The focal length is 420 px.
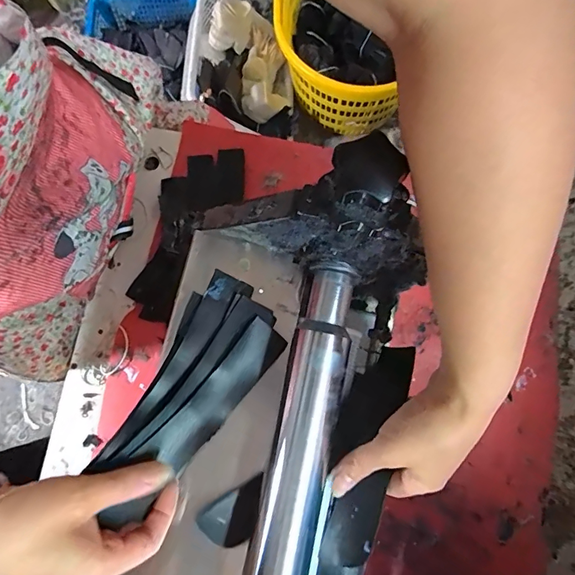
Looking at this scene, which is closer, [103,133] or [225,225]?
[225,225]

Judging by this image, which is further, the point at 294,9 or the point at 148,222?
the point at 294,9

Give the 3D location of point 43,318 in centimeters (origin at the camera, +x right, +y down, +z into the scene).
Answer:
(-26.2, 3.3, 45.5)

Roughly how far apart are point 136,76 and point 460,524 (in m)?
0.653

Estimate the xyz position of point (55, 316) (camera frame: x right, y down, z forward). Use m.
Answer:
(-0.257, 0.032, 0.470)

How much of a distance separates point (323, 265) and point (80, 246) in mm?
260

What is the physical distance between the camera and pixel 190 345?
328 mm

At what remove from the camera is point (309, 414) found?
0.288 metres

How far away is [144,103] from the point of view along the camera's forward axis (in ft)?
1.778

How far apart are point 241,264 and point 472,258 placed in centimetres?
19.6

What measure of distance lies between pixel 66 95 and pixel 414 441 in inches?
15.62

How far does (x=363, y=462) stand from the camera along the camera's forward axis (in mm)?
279

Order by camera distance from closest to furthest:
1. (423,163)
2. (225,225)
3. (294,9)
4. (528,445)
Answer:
(423,163) < (225,225) < (528,445) < (294,9)

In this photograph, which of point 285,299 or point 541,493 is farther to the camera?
point 541,493

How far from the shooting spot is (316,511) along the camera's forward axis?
28.7 cm

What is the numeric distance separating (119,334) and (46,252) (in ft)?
0.511

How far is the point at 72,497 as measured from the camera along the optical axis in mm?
254

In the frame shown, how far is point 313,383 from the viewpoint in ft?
0.950

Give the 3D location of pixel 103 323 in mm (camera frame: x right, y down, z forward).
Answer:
(-229, 45, 530)

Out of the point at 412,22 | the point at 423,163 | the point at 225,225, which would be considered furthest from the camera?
the point at 225,225

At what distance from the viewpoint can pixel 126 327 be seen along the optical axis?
0.505m

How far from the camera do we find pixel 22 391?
133.2cm

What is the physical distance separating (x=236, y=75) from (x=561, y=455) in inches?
49.92
